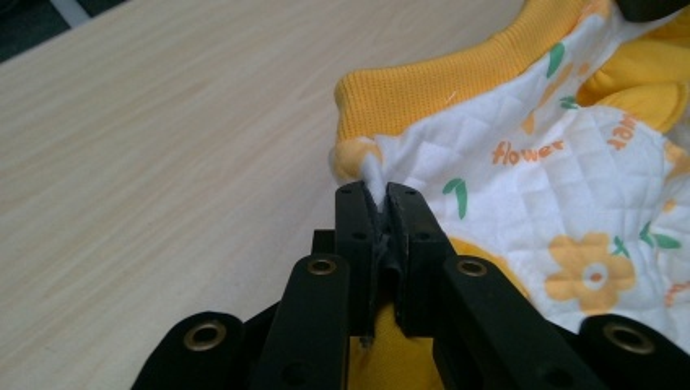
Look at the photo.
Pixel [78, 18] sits 114 centimetres from the camera.
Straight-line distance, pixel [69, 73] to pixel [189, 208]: 15 centimetres.
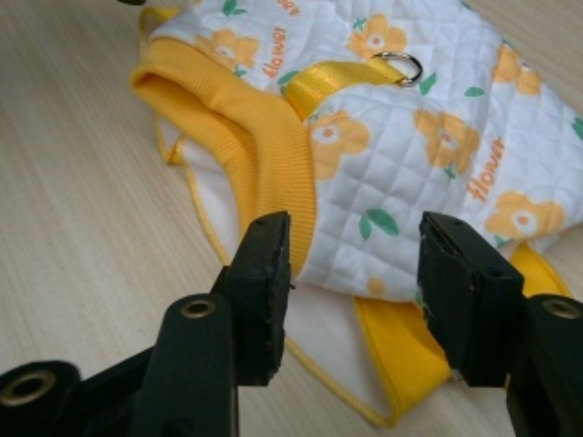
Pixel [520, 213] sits 14 centimetres from the camera.
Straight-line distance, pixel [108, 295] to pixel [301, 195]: 9 centimetres.
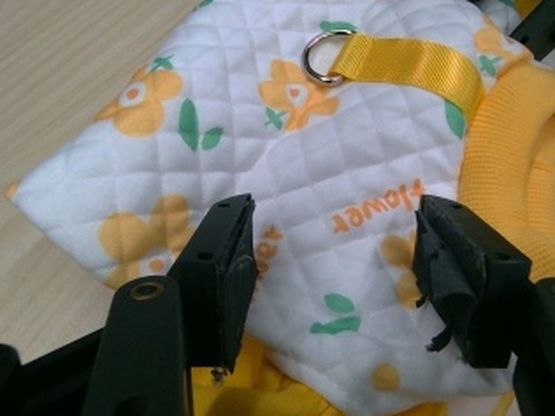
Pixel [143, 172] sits 11 centimetres from the camera.
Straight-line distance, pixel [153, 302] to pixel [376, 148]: 7 centimetres.
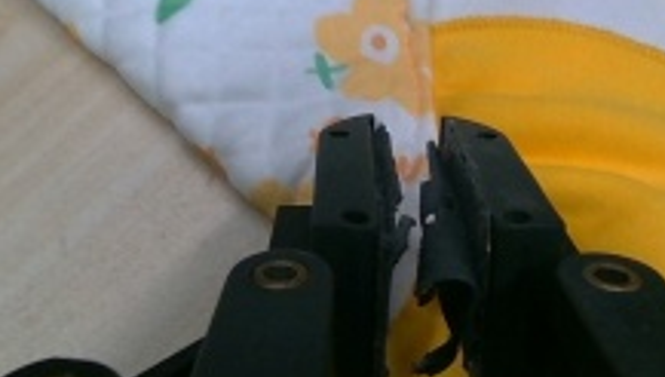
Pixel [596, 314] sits 6 centimetres from the camera.
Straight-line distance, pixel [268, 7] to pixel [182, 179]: 4 centimetres.
